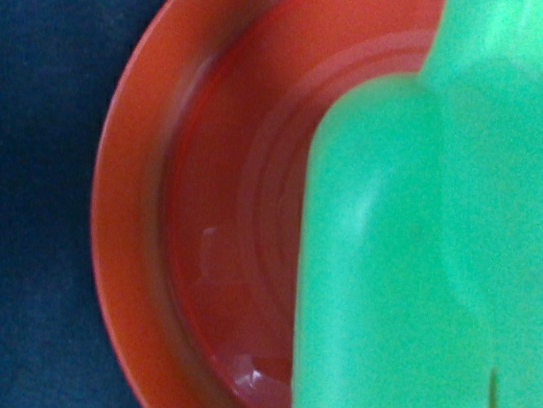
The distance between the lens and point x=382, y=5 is one hundred seventy-three millimetres.
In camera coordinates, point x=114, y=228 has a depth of one hundred sixty-three millimetres.
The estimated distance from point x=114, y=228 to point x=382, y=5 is one hundred one millimetres.
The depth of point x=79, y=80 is one hundred seventy-seven millimetres.
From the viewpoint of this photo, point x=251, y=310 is one hundred seventy-five millimetres away.
